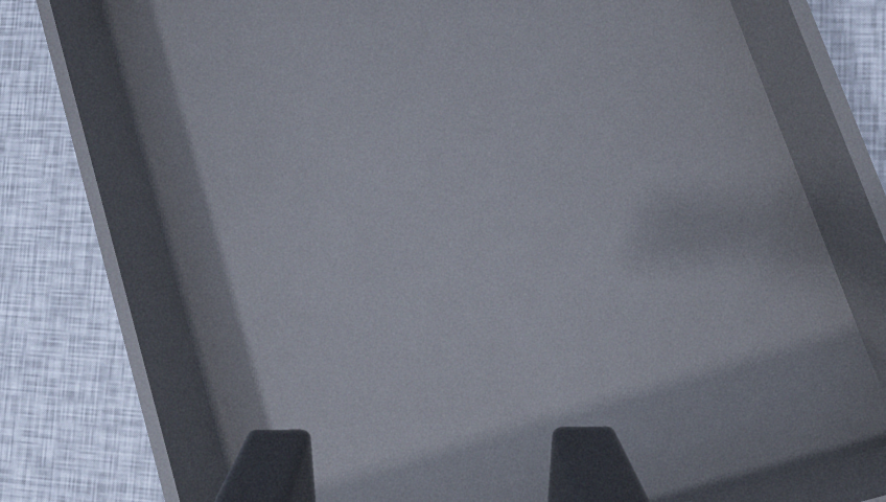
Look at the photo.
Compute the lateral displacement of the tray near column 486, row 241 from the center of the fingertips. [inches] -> 1 in to the right.
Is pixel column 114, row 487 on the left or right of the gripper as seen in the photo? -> Left.
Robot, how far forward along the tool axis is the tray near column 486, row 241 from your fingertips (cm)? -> Roughly 14 cm.
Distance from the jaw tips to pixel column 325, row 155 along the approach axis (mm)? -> Roughly 164 mm.
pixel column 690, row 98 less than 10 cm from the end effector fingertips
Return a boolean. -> False
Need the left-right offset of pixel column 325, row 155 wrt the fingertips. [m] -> 0.04 m to the left.
